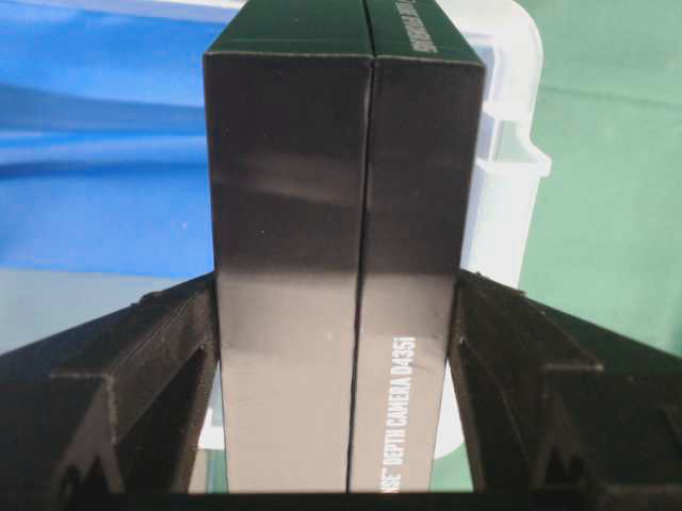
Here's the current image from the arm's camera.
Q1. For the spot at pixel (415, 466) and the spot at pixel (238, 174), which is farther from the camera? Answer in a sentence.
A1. Of the spot at pixel (415, 466) and the spot at pixel (238, 174), the one with the larger depth is the spot at pixel (415, 466).

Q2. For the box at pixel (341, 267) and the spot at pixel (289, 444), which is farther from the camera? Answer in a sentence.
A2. Of the box at pixel (341, 267) and the spot at pixel (289, 444), the one with the larger depth is the spot at pixel (289, 444).

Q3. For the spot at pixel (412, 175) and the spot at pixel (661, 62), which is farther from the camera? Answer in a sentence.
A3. Of the spot at pixel (412, 175) and the spot at pixel (661, 62), the one with the larger depth is the spot at pixel (661, 62).

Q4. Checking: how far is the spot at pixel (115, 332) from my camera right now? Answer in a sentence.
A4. Relative to the camera, the spot at pixel (115, 332) sits at a depth of 11.0 centimeters.

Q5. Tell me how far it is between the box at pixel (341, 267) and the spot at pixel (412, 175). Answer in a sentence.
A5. Measured in 3D, the distance from the box at pixel (341, 267) to the spot at pixel (412, 175) is 2.4 centimeters.

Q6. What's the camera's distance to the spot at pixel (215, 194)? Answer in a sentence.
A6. In this image, the depth of the spot at pixel (215, 194) is roughly 13.0 centimeters.

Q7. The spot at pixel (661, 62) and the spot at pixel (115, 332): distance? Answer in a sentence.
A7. Going straight from the spot at pixel (661, 62) to the spot at pixel (115, 332) covers 40.2 centimeters.

